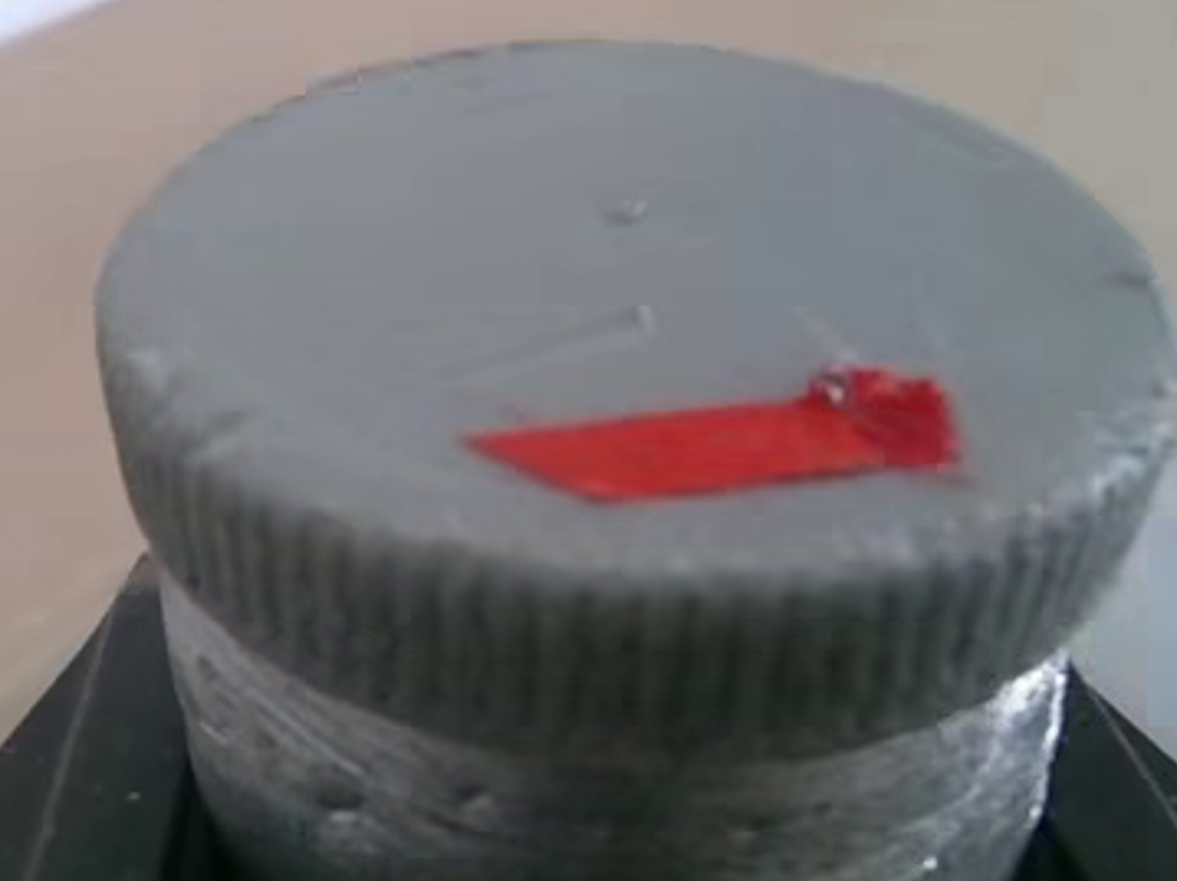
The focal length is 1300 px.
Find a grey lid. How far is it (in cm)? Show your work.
Pixel: (452, 248)
Edge pixels: (110, 397), (1172, 397)
Apparent span = 1172 − 110 = 1062 px
Physical span ≈ 4.6 cm
Distance = focal length × physical span ÷ apparent span = 1300 × 4.6 ÷ 1062 = 5.6 cm
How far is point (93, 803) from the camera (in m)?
0.064
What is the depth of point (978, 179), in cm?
6.5
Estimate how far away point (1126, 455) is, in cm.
5.3
